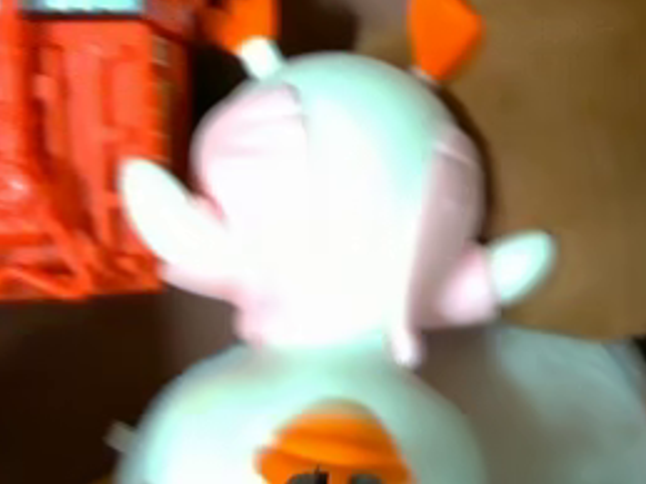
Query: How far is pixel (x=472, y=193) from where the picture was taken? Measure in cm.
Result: 14.3
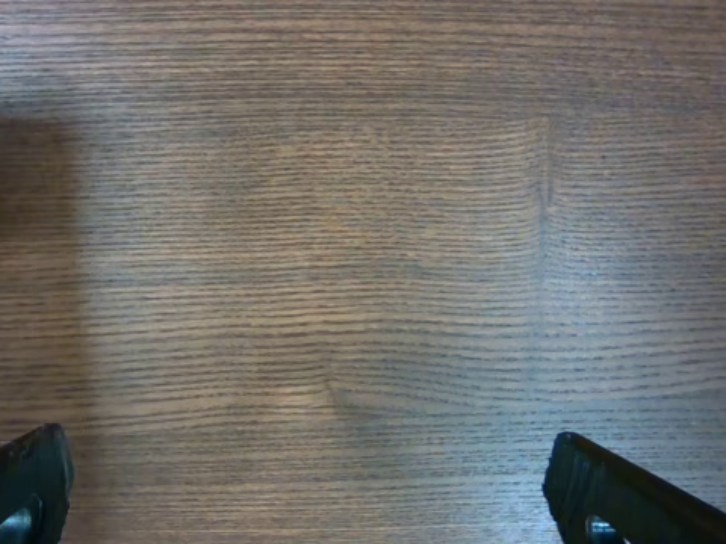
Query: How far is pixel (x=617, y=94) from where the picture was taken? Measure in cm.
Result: 17.8
